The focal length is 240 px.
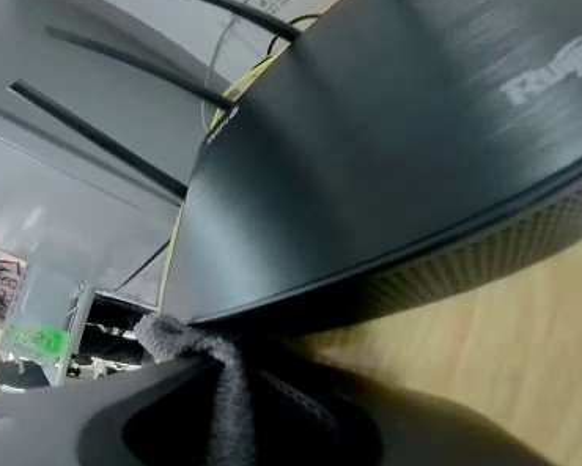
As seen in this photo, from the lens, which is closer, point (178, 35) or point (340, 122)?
point (340, 122)

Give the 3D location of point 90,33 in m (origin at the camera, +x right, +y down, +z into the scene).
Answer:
(-0.461, -0.514, 0.350)

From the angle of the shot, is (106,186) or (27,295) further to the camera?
(27,295)

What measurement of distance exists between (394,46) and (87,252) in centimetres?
60.3

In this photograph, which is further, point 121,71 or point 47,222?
point 121,71

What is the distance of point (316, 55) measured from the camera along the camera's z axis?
11.3 centimetres

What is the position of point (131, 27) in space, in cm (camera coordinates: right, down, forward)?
(-40.4, -58.8, 44.0)

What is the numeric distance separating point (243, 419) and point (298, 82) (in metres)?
0.157

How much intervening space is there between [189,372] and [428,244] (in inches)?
3.33

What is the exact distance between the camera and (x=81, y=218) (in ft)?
1.019

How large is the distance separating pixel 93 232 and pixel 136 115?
25.0cm

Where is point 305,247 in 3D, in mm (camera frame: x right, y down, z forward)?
(4, 4, 68)

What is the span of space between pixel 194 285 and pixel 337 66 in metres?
0.118

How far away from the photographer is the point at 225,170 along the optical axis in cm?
12.9

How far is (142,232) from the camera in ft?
1.180

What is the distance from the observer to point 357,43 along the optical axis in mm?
93

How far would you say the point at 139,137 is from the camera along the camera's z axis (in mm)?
367

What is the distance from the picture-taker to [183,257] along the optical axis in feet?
0.394

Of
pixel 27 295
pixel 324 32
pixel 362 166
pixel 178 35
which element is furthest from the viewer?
pixel 27 295

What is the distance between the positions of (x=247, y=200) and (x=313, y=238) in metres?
0.043

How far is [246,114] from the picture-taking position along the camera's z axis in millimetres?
144

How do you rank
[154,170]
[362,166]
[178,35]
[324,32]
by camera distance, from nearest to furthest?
[362,166] → [324,32] → [154,170] → [178,35]

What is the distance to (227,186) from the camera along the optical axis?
11.8cm
